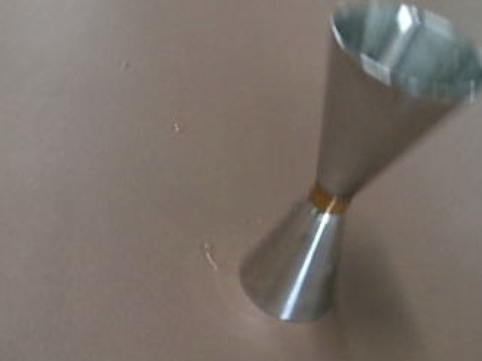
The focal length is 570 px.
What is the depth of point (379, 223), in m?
0.276
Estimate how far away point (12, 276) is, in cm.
21.8
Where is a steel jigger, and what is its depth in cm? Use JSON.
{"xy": [363, 168], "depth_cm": 17.8}
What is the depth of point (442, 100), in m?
0.145
